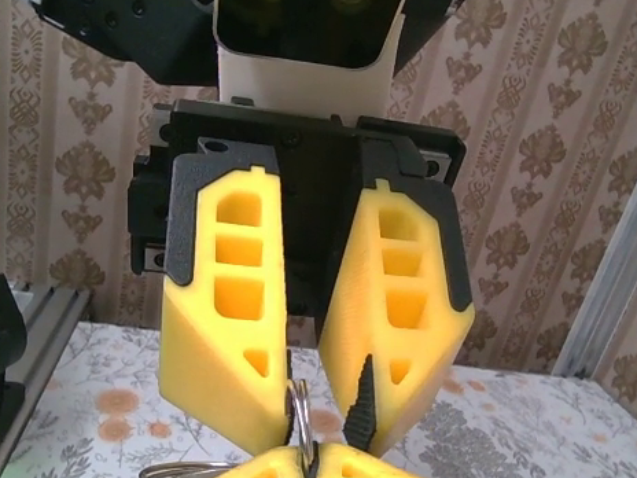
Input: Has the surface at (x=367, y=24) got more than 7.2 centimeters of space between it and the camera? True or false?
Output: True
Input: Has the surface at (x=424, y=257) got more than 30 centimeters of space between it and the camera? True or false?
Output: False
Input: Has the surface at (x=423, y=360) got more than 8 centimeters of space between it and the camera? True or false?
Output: True
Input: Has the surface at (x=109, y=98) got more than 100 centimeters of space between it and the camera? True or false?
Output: False
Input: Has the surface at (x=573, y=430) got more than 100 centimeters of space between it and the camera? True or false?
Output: False
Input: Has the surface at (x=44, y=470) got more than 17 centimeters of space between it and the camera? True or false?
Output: True
